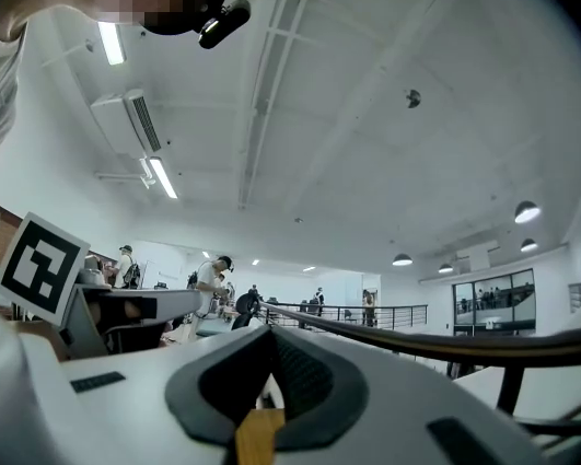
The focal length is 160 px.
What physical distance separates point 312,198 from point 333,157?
1.186 metres

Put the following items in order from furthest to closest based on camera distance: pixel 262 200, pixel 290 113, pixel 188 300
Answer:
pixel 262 200
pixel 290 113
pixel 188 300

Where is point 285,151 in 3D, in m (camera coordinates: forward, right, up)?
(2.580, -0.078, 1.330)

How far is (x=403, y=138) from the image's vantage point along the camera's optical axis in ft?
6.815

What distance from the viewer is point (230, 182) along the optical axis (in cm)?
312.0

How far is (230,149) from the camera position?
2401 mm

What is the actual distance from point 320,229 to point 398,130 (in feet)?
9.673

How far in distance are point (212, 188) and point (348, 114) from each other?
9.376ft

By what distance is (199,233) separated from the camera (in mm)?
3568

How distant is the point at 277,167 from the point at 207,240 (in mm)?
2276

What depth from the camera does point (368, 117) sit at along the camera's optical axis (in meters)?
1.908

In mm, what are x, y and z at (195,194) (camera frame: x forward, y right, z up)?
(3436, -2182, 924)

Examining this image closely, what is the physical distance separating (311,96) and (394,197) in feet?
8.963

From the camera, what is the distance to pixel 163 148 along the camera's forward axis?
7.170ft

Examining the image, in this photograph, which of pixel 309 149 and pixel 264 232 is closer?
pixel 309 149

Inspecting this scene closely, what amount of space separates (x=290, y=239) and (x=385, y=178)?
2.531 meters

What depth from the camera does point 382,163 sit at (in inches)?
101.78

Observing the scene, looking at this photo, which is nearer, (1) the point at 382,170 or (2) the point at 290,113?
(2) the point at 290,113

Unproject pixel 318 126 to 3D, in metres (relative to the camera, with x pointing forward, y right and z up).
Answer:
(2.129, 0.412, 1.498)

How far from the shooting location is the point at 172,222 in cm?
342.9

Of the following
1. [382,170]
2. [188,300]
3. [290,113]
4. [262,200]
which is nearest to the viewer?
[188,300]

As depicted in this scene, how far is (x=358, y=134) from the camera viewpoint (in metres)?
2.160
